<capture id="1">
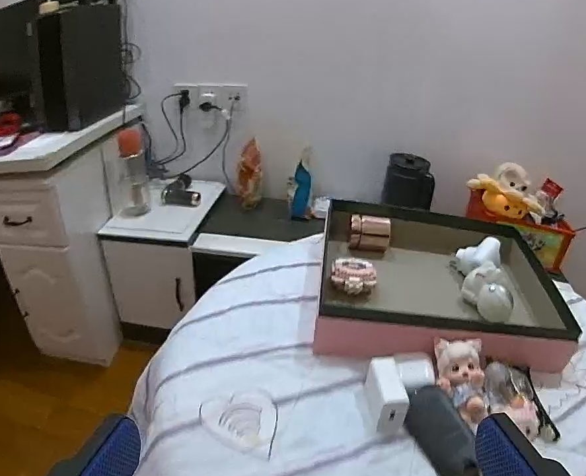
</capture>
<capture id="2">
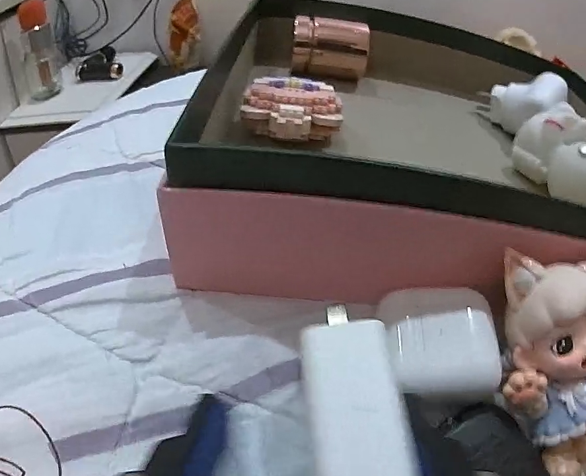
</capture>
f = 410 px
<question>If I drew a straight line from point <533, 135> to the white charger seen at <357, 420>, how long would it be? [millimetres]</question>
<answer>205 millimetres</answer>
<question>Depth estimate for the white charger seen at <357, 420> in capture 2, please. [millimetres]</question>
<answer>87 millimetres</answer>
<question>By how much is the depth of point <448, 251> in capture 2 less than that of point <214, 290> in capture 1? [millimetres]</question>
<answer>336 millimetres</answer>
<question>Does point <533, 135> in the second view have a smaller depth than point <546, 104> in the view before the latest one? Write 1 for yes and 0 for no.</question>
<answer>1</answer>
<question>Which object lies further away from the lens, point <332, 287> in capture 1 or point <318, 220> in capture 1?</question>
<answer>point <318, 220> in capture 1</answer>
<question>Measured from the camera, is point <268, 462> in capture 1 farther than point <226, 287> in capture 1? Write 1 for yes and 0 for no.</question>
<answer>0</answer>
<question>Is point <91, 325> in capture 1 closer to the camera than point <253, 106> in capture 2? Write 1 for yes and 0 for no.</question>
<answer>0</answer>
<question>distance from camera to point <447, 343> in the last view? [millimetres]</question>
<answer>119 millimetres</answer>
